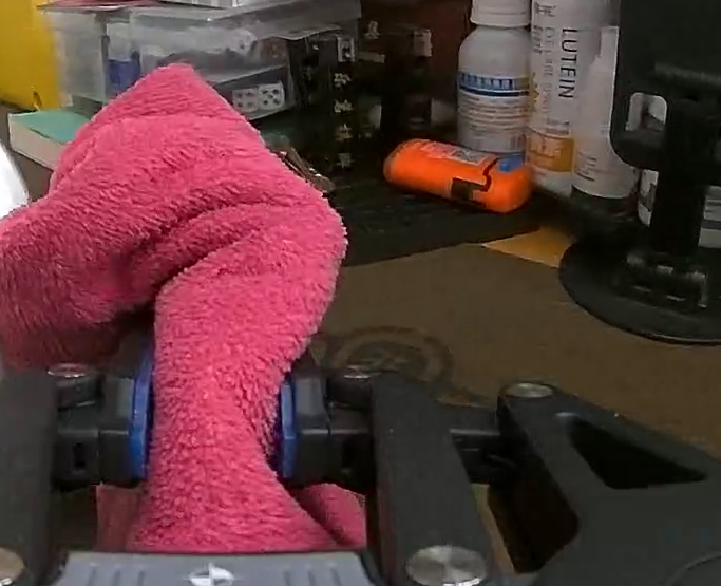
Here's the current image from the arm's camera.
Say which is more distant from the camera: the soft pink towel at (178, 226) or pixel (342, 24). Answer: pixel (342, 24)
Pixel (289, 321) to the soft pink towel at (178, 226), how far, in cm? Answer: 2.7 cm
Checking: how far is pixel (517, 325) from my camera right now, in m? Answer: 0.282 m
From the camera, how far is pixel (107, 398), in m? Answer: 0.102 m
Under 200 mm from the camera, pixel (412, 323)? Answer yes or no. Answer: no
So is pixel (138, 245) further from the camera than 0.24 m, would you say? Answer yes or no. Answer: no
